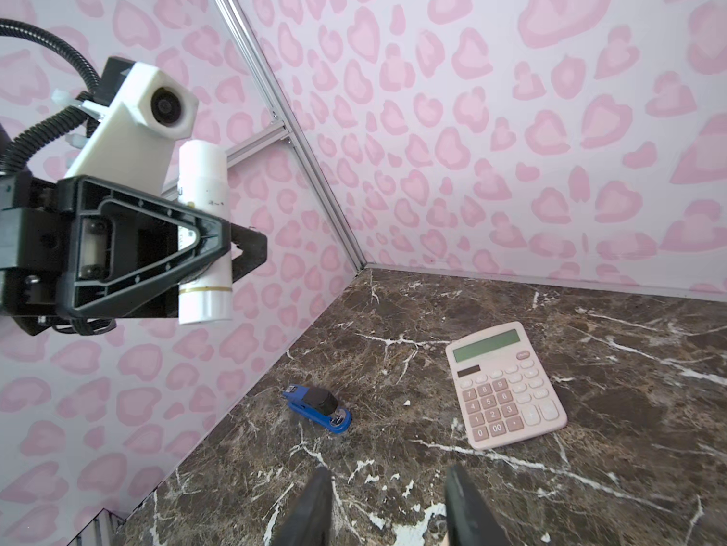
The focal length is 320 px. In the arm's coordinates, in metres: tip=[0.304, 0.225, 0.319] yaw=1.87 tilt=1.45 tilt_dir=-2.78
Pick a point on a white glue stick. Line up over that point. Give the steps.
White glue stick: at (205, 193)
Spot straight below the gripper: below the picture
Offset right in the picture ≈ -0.073 m
Offset up in the picture ≈ 0.113 m
Picture right, in the arm's axes = (cos(yaw), sin(yaw)) = (cos(1.87), sin(1.87)) = (-0.295, 0.956)
Picture up, in the arm's axes = (-sin(yaw), cos(yaw)) = (-0.956, -0.295)
Move = offset right * picture right + offset up * picture up = -0.073 * (-0.295, 0.956) + 0.113 * (-0.956, -0.295) = (-0.086, -0.103) m
Goal = tip + move = (0.304, 0.225) + (-0.086, -0.103) = (0.218, 0.122) m
Distance to move = sqrt((-0.086)^2 + (-0.103)^2) = 0.134 m
Already lined up (within 0.02 m)? 0.134 >= 0.02, so no
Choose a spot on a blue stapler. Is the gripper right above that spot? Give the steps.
Blue stapler: at (320, 407)
Spot straight below the gripper: below the picture
Offset right in the picture ≈ -0.230 m
Offset up in the picture ≈ 0.250 m
Picture right, in the arm's axes = (cos(yaw), sin(yaw)) = (cos(1.87), sin(1.87)) = (-0.295, 0.956)
Picture up, in the arm's axes = (-sin(yaw), cos(yaw)) = (-0.956, -0.295)
Move = offset right * picture right + offset up * picture up = -0.230 * (-0.295, 0.956) + 0.250 * (-0.956, -0.295) = (-0.171, -0.294) m
Goal = tip + move = (0.304, 0.225) + (-0.171, -0.294) = (0.133, -0.069) m
Distance to move = sqrt((-0.171)^2 + (-0.294)^2) = 0.340 m
Lined up (within 0.02 m)? 0.340 >= 0.02, so no
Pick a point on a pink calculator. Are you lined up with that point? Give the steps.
Pink calculator: at (505, 385)
Spot straight below the gripper: below the picture
Offset right in the picture ≈ 0.039 m
Offset up in the picture ≈ 0.225 m
Picture right, in the arm's axes = (cos(yaw), sin(yaw)) = (cos(1.87), sin(1.87)) = (-0.295, 0.956)
Picture up, in the arm's axes = (-sin(yaw), cos(yaw)) = (-0.956, -0.295)
Move = offset right * picture right + offset up * picture up = 0.039 * (-0.295, 0.956) + 0.225 * (-0.956, -0.295) = (-0.227, -0.029) m
Goal = tip + move = (0.304, 0.225) + (-0.227, -0.029) = (0.077, 0.196) m
Distance to move = sqrt((-0.227)^2 + (-0.029)^2) = 0.229 m
Lined up (within 0.02 m)? 0.229 >= 0.02, so no
